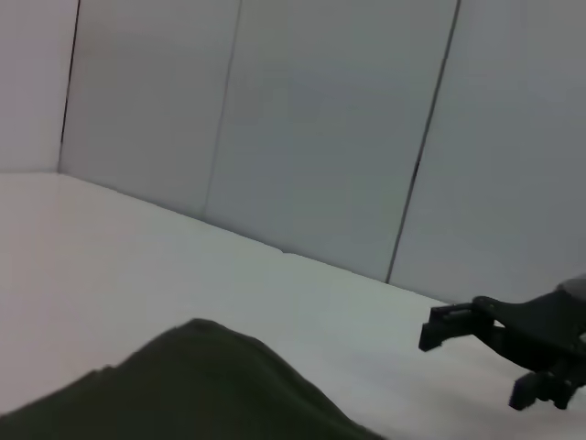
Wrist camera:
In camera coordinates, the surface at (135, 148) has a depth of 1.09 m.
The scene depth at the surface at (306, 353) is 0.56 m.
The surface at (339, 188) sits 0.90 m from the camera.
Subtracting the depth of the surface at (457, 68) from that of the surface at (21, 107) gives 0.28 m.
The real-world distance between the surface at (135, 148) and the surface at (339, 188) is approximately 0.43 m.
The distance from the camera to the surface at (543, 417) is 0.53 m.
